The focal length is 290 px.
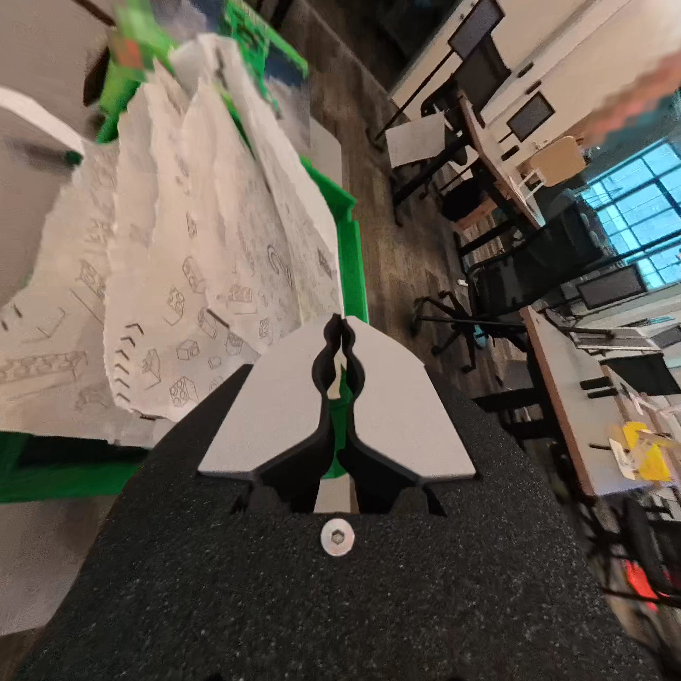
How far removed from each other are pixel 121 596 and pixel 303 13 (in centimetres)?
398.4

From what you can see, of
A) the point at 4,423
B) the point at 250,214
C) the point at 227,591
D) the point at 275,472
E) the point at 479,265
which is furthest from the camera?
the point at 479,265

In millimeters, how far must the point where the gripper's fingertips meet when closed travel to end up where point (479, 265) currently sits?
2055

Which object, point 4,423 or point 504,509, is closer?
point 504,509

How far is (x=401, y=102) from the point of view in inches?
134.22

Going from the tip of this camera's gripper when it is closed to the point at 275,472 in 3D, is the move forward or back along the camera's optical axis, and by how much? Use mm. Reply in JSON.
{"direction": "back", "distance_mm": 79}

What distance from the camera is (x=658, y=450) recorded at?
1491mm

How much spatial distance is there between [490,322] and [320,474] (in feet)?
5.930

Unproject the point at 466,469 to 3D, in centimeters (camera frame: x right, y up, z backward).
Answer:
(2.8, -2.9, -6.4)

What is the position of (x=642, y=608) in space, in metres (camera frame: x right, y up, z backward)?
(2.847, -2.526, -2.693)

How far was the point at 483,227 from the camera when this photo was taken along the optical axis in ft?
13.373

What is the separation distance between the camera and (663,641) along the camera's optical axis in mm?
2662

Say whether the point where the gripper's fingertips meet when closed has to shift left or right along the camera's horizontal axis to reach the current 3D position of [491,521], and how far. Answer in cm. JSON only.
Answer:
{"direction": "right", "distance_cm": 2.9}

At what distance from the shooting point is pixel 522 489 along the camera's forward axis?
0.061 metres

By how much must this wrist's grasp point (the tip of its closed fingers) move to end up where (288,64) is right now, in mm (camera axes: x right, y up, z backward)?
(-82, 423, -304)

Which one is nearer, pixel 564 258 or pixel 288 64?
pixel 288 64

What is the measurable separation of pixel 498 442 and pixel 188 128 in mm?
203

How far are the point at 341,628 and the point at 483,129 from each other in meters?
2.738

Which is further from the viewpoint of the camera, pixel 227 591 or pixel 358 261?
pixel 358 261

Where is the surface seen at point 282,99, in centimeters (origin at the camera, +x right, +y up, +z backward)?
(-8.1, 33.9, -40.3)

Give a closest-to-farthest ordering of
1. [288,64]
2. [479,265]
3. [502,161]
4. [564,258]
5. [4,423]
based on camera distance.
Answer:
[4,423]
[288,64]
[564,258]
[479,265]
[502,161]

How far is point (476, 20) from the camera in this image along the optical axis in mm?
1934

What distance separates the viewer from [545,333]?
130.9 centimetres

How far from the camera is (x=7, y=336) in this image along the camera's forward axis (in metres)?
0.104

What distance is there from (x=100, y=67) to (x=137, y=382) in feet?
1.111

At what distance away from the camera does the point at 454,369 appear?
2.059 m

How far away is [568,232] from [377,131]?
215.0 cm
